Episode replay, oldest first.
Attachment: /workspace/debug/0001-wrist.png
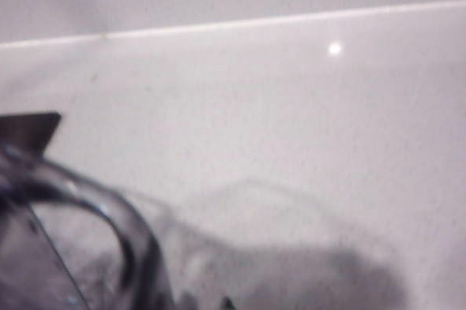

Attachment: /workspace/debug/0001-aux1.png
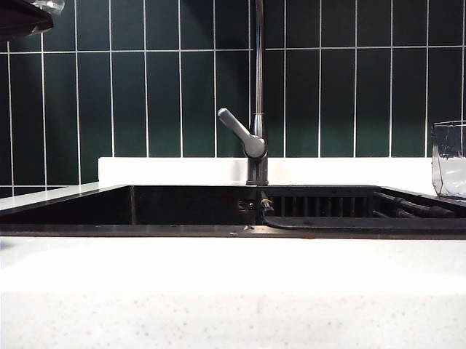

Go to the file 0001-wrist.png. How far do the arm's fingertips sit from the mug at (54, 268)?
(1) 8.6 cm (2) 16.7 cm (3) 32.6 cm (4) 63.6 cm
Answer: 1
